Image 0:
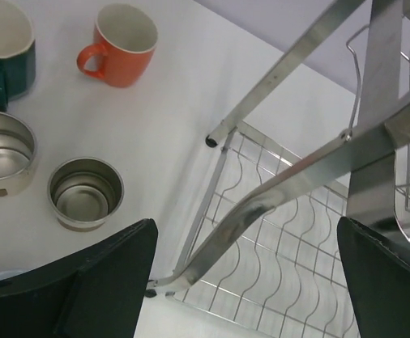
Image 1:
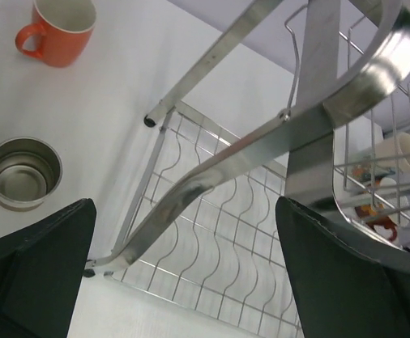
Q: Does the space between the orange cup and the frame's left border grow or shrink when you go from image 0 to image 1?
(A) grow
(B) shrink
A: B
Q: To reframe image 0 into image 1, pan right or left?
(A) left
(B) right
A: B
